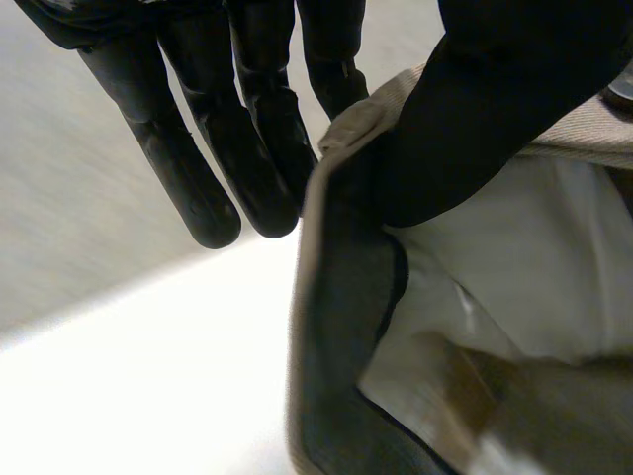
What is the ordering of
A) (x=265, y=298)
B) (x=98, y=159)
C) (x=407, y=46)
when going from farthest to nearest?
(x=407, y=46) > (x=98, y=159) > (x=265, y=298)

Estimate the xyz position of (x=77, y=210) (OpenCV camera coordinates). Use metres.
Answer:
(-0.388, -0.049, 0.623)

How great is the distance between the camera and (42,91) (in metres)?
0.575

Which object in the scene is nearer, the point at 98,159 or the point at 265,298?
the point at 265,298

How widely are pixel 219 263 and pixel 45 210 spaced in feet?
0.920

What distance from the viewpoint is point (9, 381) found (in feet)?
1.506

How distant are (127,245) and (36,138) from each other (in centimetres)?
20.9

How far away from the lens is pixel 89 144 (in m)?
0.613

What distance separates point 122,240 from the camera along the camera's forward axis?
25.97 inches

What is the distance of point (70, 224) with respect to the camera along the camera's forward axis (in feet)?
2.041

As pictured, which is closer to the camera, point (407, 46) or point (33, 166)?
point (33, 166)

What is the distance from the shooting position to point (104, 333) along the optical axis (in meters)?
0.506

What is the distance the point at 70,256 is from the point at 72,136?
0.193 meters

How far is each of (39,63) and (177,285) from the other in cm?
38.4

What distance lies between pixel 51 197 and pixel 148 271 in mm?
189

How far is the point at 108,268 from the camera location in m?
0.657

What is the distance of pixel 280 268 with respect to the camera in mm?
538

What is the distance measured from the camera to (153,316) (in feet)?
1.678

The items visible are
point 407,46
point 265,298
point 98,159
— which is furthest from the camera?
point 407,46

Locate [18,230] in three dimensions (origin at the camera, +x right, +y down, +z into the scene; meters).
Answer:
(-0.462, -0.017, 0.594)

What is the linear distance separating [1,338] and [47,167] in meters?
0.282

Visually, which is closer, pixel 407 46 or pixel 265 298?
pixel 265 298

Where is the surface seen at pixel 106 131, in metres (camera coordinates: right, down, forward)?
(-0.339, -0.176, 0.619)
